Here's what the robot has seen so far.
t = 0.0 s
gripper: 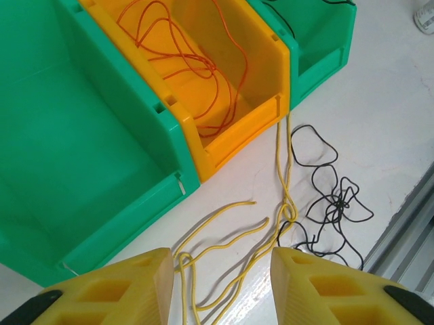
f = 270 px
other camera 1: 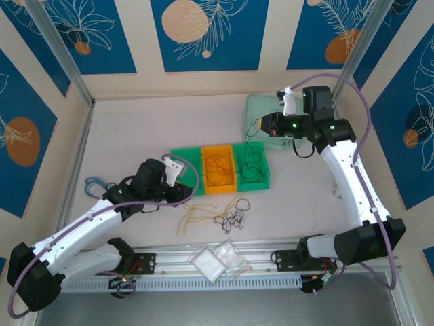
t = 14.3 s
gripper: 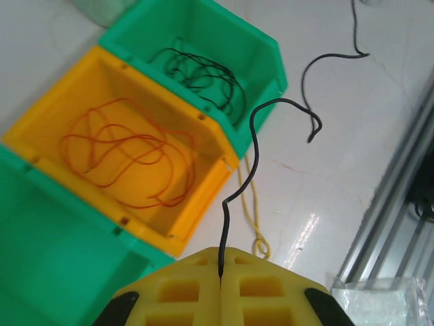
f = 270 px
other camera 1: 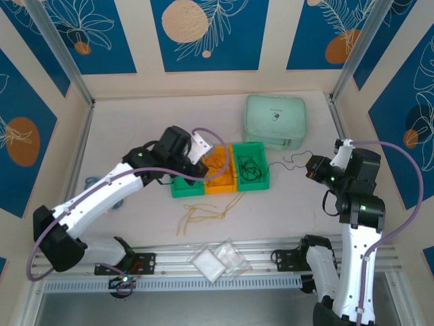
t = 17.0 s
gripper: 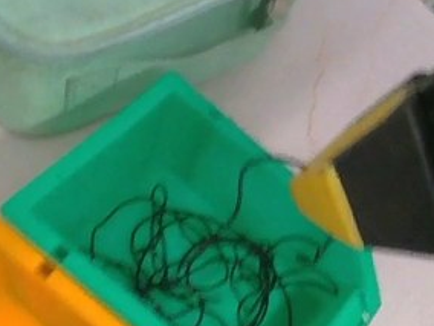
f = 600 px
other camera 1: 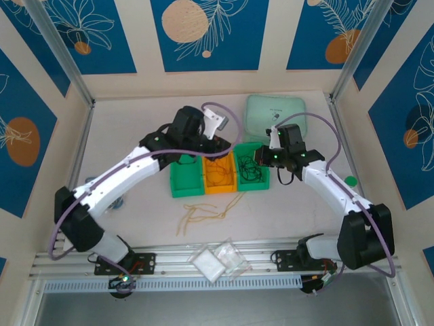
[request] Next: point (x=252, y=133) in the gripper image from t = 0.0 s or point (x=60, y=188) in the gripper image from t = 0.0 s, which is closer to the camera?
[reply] point (x=60, y=188) in the gripper image from t = 0.0 s
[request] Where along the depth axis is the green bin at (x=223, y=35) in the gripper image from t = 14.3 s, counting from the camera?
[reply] approximately 30.9 cm
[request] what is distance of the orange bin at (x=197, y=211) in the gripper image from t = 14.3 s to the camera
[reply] approximately 26.6 cm
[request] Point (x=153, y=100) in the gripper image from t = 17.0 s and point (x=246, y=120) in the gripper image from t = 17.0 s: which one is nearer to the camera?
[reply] point (x=153, y=100) in the gripper image from t = 17.0 s
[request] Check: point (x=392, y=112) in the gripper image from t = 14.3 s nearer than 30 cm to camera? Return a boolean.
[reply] false
